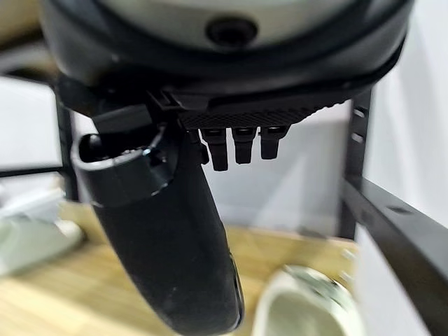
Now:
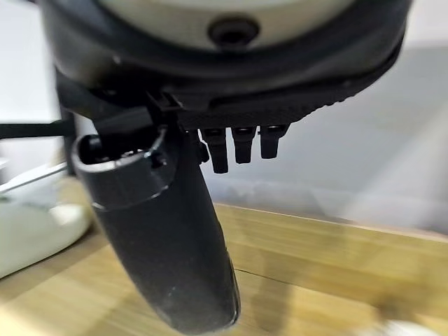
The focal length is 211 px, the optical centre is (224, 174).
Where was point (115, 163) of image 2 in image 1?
on the gripper
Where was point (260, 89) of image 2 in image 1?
on the gripper
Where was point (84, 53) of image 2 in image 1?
on the gripper
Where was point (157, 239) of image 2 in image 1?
on the gripper
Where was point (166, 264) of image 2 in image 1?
on the gripper
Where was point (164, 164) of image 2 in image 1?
on the gripper
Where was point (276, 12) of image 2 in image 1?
on the gripper
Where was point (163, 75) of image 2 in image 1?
on the gripper
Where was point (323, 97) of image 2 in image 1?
on the gripper
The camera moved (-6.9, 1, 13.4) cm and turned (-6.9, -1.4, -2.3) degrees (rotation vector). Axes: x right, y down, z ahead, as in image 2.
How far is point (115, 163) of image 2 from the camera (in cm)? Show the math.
In image 1: it moves with the camera, so can't triangulate
Depth by eye ≈ 5.3 cm
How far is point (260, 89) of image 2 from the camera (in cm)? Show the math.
In image 1: it moves with the camera, so can't triangulate
Depth by eye ≈ 5.1 cm
